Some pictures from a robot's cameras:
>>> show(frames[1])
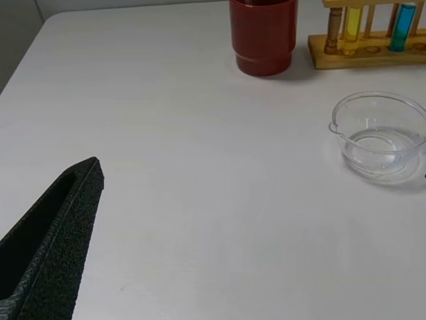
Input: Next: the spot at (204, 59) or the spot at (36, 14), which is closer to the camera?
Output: The spot at (204, 59)
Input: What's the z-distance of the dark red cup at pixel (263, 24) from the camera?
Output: 46.7 cm
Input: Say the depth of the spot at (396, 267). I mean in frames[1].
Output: 30.6 cm
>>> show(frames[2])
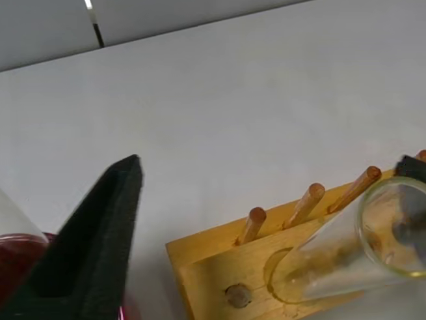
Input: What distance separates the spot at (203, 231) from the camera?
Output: 26.1 cm
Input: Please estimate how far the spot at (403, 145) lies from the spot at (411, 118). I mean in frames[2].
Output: 2.4 cm
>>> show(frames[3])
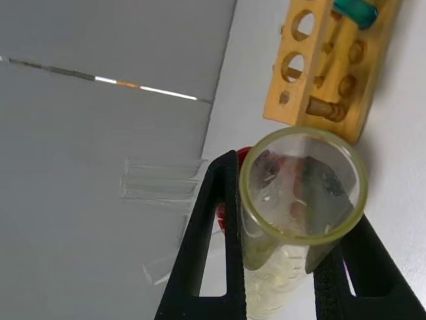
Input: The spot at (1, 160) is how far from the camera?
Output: 40.9 cm
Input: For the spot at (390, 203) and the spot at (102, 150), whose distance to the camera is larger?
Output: The spot at (102, 150)
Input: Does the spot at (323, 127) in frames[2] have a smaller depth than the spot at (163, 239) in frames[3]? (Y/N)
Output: Y
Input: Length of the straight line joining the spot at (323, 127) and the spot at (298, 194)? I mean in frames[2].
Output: 5.5 cm
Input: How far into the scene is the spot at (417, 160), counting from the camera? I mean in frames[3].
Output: 31.8 cm
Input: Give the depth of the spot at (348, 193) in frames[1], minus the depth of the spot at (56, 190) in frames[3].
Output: -8.4 cm
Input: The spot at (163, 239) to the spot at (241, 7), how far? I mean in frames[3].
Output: 30.5 cm
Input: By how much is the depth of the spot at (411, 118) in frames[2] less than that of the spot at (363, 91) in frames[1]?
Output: 17.1 cm
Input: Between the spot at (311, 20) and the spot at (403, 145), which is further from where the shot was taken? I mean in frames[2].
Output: The spot at (311, 20)
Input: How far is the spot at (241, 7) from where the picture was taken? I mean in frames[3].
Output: 50.3 cm
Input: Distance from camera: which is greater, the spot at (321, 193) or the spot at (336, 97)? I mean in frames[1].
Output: The spot at (336, 97)
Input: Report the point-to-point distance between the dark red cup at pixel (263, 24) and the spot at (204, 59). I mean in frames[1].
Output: 10.6 cm
